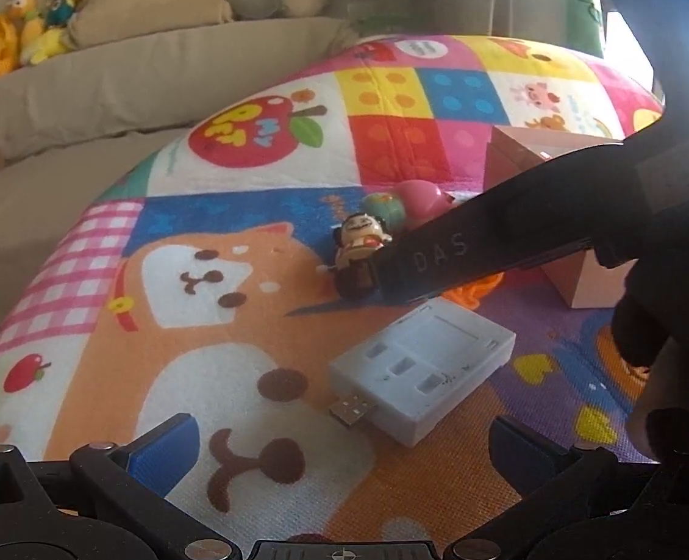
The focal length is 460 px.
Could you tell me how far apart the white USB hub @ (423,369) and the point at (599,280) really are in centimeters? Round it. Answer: 14
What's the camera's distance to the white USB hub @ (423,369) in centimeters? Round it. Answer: 18
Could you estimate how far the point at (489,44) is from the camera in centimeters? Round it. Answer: 58
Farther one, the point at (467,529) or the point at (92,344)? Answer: point at (92,344)
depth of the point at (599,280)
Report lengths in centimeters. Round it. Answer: 24
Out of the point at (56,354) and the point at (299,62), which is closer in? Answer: point at (56,354)
